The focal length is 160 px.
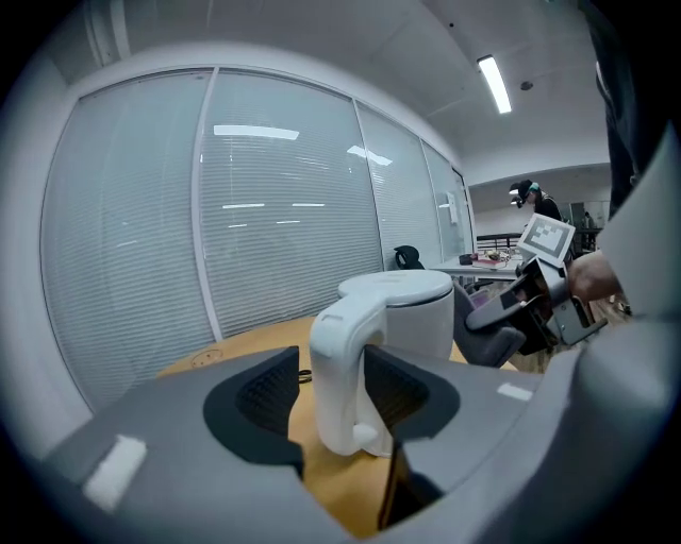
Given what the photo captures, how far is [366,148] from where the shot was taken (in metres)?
1.095

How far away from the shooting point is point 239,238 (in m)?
0.674

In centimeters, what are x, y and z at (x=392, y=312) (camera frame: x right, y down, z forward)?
(4.1, 3.3, 11.8)

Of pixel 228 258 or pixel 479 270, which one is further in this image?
pixel 479 270

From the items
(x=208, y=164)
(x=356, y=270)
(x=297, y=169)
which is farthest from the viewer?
(x=356, y=270)

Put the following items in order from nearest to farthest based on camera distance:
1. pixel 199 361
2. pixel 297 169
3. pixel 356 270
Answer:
pixel 199 361, pixel 297 169, pixel 356 270

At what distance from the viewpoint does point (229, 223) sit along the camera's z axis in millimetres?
645

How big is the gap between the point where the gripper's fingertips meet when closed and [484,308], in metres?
0.191

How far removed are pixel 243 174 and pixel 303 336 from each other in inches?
31.93

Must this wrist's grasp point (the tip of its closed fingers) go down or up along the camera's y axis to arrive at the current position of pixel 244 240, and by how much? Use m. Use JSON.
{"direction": "up", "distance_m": 0.193}

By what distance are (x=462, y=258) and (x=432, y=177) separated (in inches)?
45.42

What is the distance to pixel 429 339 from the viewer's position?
0.398ft

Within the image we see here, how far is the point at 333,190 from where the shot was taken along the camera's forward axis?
0.942 metres

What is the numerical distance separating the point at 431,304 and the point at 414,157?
209.0cm

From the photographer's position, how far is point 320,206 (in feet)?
2.945

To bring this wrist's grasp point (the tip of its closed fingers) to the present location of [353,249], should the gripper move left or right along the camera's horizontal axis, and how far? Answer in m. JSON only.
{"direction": "right", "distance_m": 0.092}

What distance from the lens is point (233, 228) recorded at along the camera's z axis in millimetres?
656

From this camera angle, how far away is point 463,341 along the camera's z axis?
18.3 cm

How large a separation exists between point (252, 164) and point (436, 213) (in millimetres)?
1994

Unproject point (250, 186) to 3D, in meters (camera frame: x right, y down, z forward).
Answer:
(-0.435, -0.417, 0.684)

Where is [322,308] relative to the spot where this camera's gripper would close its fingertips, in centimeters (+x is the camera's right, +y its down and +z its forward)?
(-9.9, 17.2, 81.0)

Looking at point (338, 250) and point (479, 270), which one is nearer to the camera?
point (338, 250)

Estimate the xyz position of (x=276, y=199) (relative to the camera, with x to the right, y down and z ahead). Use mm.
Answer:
(-322, -369, 759)

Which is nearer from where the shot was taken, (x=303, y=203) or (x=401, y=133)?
(x=303, y=203)

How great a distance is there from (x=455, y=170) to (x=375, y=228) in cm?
310.4

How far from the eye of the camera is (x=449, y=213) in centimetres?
204.2

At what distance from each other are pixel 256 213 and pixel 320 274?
1.542ft
